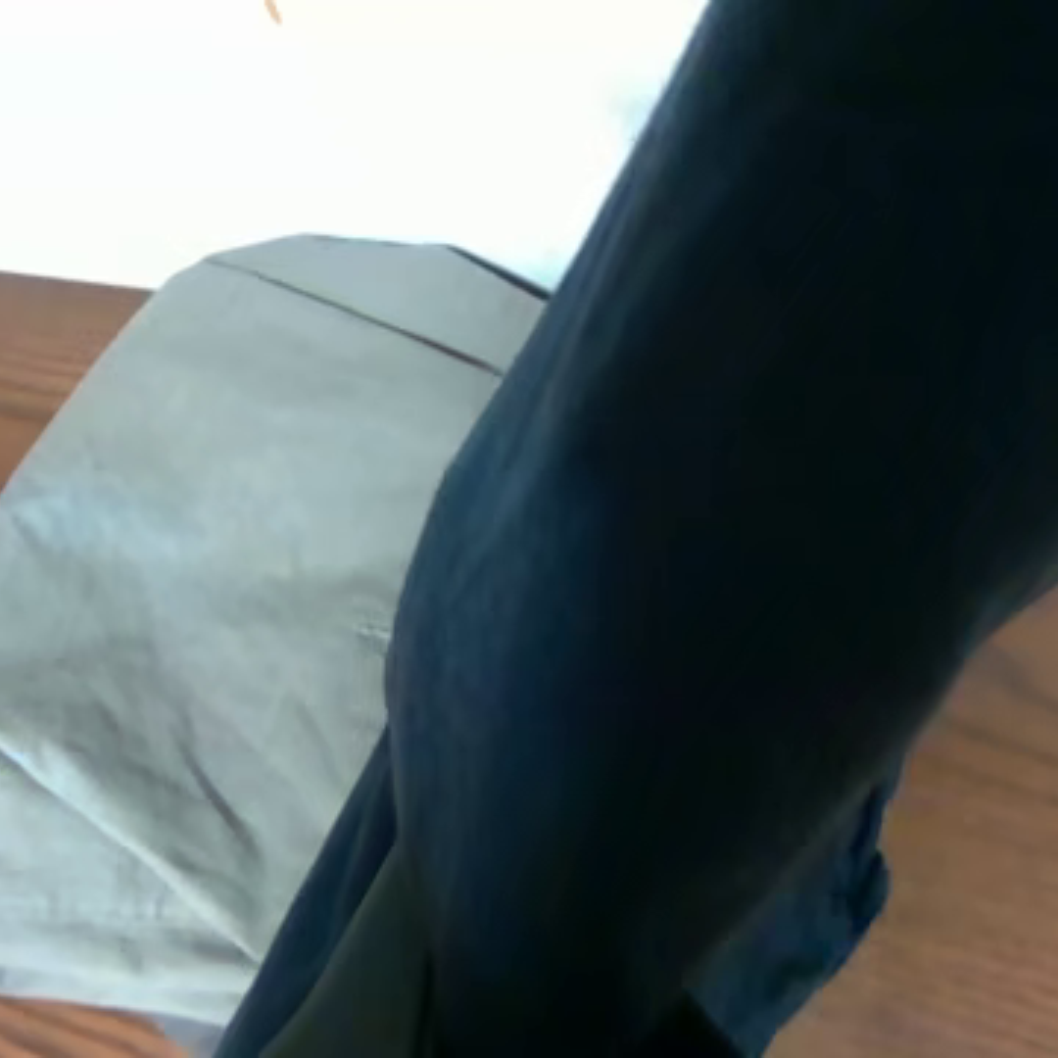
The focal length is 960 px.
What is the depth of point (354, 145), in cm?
31.0
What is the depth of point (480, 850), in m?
0.072
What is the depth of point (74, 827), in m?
0.295
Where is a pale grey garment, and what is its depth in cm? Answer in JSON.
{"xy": [130, 724], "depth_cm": 30.5}
